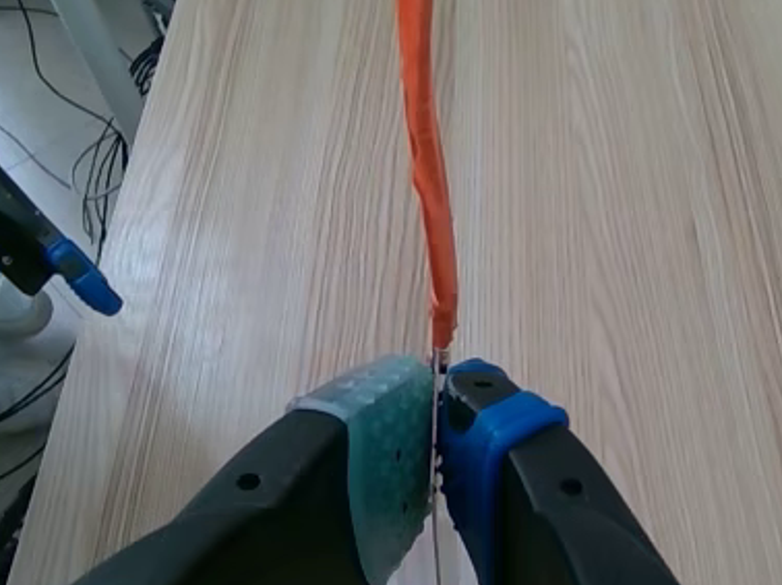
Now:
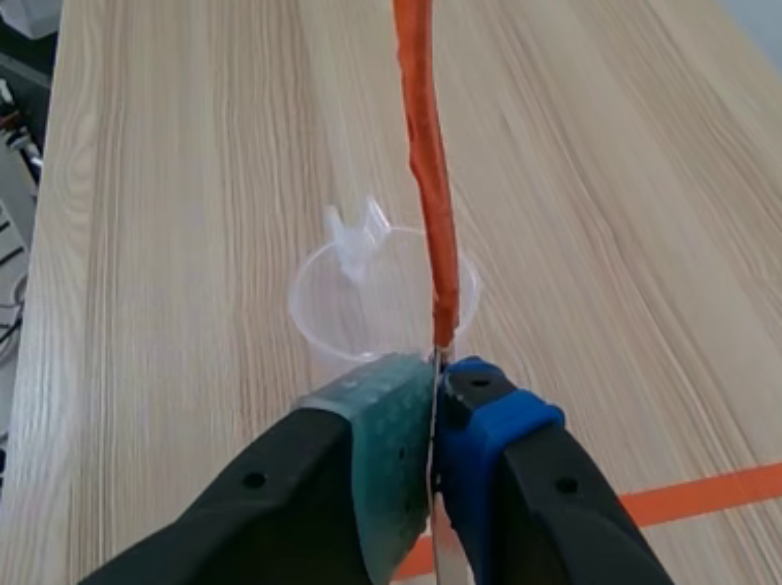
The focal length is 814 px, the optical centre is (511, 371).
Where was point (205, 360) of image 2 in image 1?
hidden
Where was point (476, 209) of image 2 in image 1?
[632, 365]
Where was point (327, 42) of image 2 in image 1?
[481, 66]
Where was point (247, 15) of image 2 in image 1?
[389, 15]
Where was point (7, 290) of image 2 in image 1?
hidden
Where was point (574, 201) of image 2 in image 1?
[769, 369]
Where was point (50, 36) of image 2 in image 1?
out of view
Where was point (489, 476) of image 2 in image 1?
on the gripper
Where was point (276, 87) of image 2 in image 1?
[404, 132]
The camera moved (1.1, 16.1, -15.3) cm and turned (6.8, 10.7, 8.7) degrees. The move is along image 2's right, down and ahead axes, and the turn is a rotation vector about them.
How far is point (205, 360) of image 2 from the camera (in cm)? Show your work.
Match in image 1: hidden, so can't triangulate
Depth by eye ≈ 48.6 cm
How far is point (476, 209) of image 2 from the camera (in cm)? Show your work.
Match in image 1: (632, 365)
Lens distortion: small
Corrected for the turn = (632, 365) rotated by (-6.8, -10.7, -8.7) degrees = (485, 455)
Shift in y = 455 − 209 = 246 px
Pixels from centre = 455 − 371 = 84 px
Depth = (focal length × move down − pixels from centre × move ahead) ÷ shift = (814 × 16.1 − 84 × (-15.3)) ÷ 246 = (13105.4 − (-1285.2)) ÷ 246 = 14390.6 ÷ 246 = 58.5 cm
